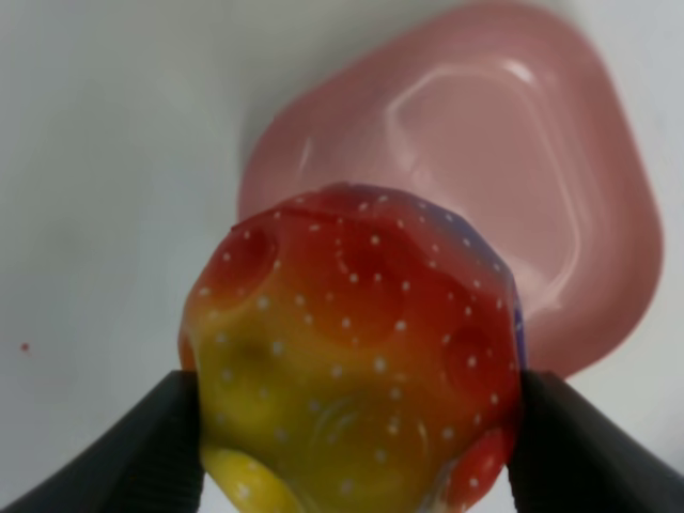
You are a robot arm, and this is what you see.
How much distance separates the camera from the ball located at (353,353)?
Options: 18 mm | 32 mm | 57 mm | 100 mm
100 mm
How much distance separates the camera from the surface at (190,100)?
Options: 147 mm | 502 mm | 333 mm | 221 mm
221 mm
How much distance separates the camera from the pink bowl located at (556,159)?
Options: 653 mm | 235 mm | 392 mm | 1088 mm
235 mm
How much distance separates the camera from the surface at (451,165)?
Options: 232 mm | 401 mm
232 mm
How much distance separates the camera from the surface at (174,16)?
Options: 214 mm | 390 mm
214 mm
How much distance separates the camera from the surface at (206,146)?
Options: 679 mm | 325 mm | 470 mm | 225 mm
225 mm
